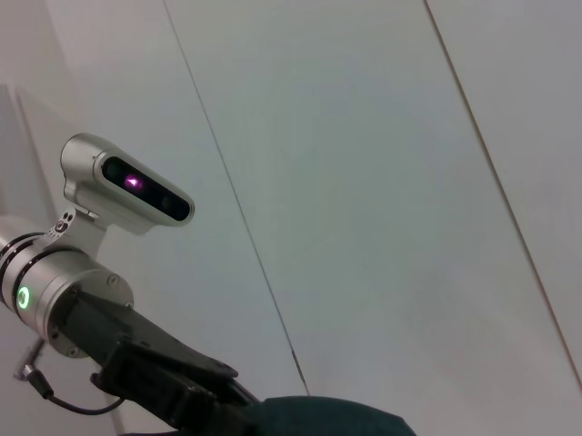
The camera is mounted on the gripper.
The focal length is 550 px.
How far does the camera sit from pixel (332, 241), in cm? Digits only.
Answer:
65.1
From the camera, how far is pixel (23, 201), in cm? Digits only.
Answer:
153.2
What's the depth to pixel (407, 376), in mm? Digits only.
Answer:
603
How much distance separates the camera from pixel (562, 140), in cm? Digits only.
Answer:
44.0
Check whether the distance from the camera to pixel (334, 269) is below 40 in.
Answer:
yes
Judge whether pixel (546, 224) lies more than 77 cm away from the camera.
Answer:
no
